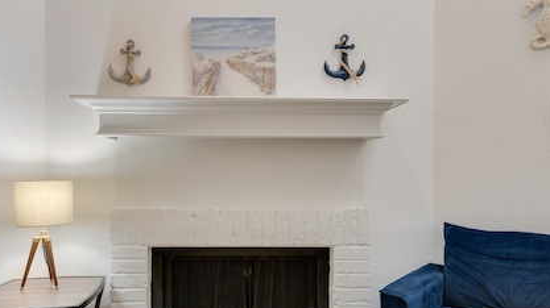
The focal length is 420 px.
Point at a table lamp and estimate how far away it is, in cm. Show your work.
Location: (42, 215)
Endpoints: (44, 180), (53, 284)
Apparent size = √((53 - 44)² + (284 - 180)²) = 104 px
Actual size ≈ 47.5 cm
Distance from the camera = focal length · actual size / apparent size = 420 · 47.5 / 104 = 191.8 cm
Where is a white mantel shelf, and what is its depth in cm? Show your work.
Location: (240, 116)
Endpoints: (71, 98), (404, 103)
Apparent size = √((404 - 71)² + (103 - 98)²) = 333 px
Actual size ≈ 156.2 cm
Distance from the camera = focal length · actual size / apparent size = 420 · 156.2 / 333 = 197.0 cm
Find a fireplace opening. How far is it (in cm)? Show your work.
Location: (240, 292)
Endpoints: (152, 292), (327, 294)
Apparent size = √((327 - 152)² + (294 - 292)²) = 175 px
Actual size ≈ 94.4 cm
Distance from the camera = focal length · actual size / apparent size = 420 · 94.4 / 175 = 226.6 cm
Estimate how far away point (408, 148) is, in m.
2.198
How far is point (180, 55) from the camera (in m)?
2.189
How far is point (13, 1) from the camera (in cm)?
211.3
